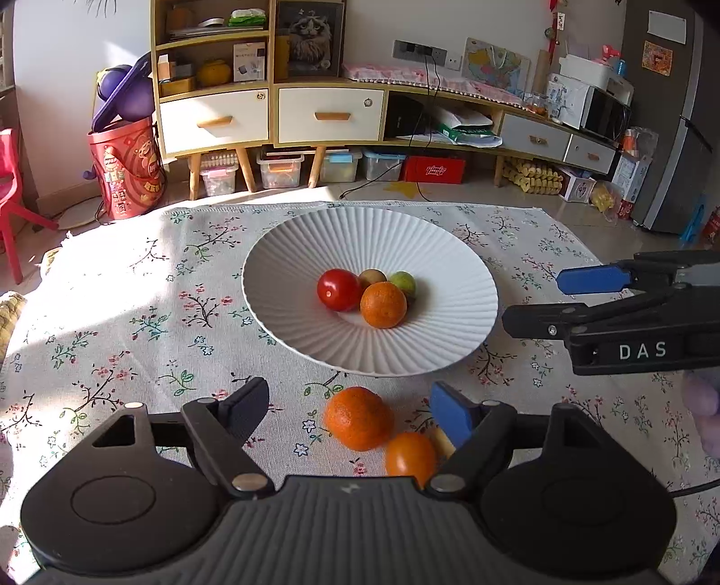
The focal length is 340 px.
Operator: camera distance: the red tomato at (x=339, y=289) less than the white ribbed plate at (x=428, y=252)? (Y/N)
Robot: Y
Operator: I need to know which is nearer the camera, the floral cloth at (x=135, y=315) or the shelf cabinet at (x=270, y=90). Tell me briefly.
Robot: I'd say the floral cloth.
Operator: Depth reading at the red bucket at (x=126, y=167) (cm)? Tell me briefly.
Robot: Around 88.2 cm.
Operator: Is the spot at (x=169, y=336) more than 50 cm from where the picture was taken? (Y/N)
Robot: N
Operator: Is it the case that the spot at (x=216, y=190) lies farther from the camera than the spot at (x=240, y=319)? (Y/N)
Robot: Y
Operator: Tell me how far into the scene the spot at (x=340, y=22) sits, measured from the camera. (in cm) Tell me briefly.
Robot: Approximately 93.0 cm.
